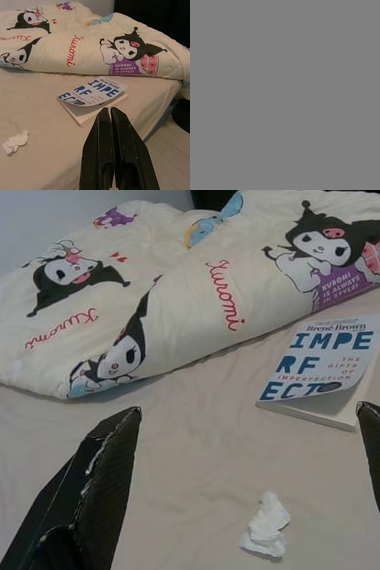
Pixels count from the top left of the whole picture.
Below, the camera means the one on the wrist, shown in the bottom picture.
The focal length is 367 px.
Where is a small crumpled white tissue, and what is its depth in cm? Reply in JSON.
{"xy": [266, 525], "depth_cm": 40.3}
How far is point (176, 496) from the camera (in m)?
0.461
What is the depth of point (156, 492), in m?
0.471
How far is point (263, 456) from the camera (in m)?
0.479
